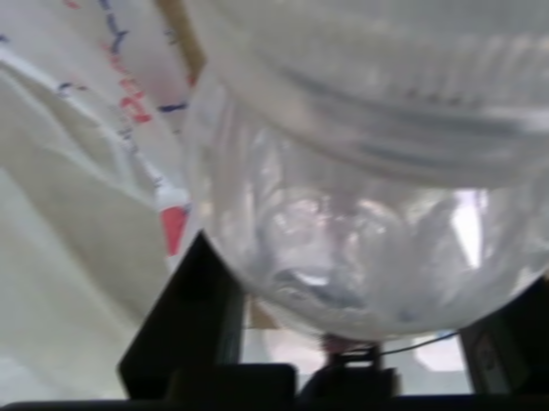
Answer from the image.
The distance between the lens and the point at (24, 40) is 14.6 centimetres.
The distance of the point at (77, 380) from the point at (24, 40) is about 25.1 centimetres.
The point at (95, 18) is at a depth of 17.0 centimetres.
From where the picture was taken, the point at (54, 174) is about 29.1 centimetres away.
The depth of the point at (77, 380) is 29.2 centimetres.
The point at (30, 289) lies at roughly 28.2 centimetres from the camera.
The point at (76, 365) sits 29.4 centimetres from the camera.
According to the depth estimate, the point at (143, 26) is 19.3 centimetres from the camera.
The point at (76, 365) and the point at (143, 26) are 25.2 centimetres apart.
